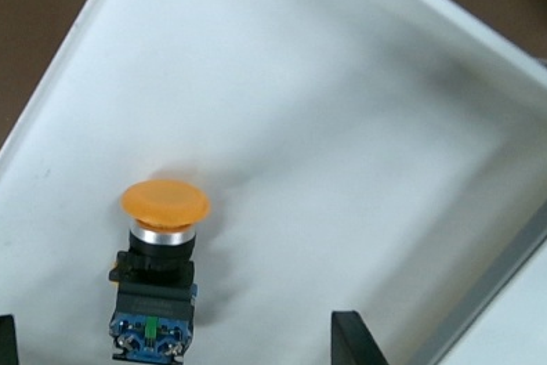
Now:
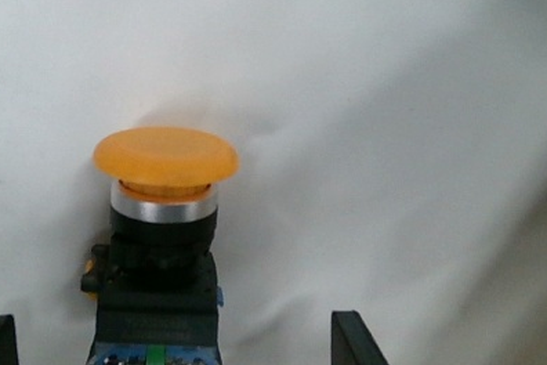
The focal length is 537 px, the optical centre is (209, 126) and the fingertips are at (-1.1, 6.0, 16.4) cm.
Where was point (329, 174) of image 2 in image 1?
[274, 214]
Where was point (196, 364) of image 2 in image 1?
[176, 330]
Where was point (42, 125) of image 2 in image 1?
[90, 173]
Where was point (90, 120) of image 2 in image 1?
[121, 171]
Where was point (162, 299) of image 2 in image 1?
[157, 289]
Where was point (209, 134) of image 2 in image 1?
[194, 188]
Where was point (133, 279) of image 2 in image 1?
[140, 276]
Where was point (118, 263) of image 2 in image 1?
[131, 265]
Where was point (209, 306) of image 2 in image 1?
[185, 296]
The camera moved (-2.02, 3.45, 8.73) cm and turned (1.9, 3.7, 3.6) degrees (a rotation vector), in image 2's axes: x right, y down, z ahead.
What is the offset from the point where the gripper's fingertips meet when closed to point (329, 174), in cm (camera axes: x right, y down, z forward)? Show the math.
Match in image 1: (274, 214)
Lens distortion: small
Corrected for the turn = (274, 214) rotated by (-1.9, -3.7, -3.6) degrees = (245, 229)
Disparity in x = 245 - 329 = -84 px
Pixels from centre = 245 - 209 = 36 px
Depth = (focal length · move right - pixels from centre · move ahead) / disparity = (537 · (-2.02) - 36 · 8.73) / (-84) = (-1084.74 - 314.28) / (-84) = -1399.02 / (-84) = 16.7 cm
Right of the camera = (x - centre x) · depth / focal length = (329 - 209) · 16.7 / 537 = 3.7 cm
Down from the camera = (y - centre y) · depth / focal length = (174 - 126) · 16.7 / 537 = 1.5 cm
From the fingertips = (right, down, depth) - fingertips = (3.7, 1.5, 16.7) - (-1.1, 6.0, 16.4) = (4.8, -4.5, 0.3) cm
Is that point where the fingertips would close? no
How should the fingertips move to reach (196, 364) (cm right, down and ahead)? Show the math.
Match in image 1: (176, 330)
Lens distortion: small
Corrected for the turn = (176, 330) rotated by (-1.9, -3.7, -3.6) degrees = (154, 355)
Disparity in x = 154 - 196 = -42 px
Pixels from centre = 154 - 209 = -55 px
Depth = (focal length · move right - pixels from centre · move ahead) / disparity = (537 · (-2.02) - (-55) · 8.73) / (-42) = (-1084.74 - (-480.15)) / (-42) = -604.59 / (-42) = 14.4 cm
Right of the camera = (x - centre x) · depth / focal length = (196 - 209) · 14.4 / 537 = -0.3 cm
Down from the camera = (y - centre y) · depth / focal length = (364 - 126) · 14.4 / 537 = 6.4 cm
From the fingertips = (right, down, depth) - fingertips = (-0.3, 6.4, 14.4) - (-1.1, 6.0, 16.4) = (0.8, 0.4, -2.0) cm
Is that point where the fingertips would close? yes
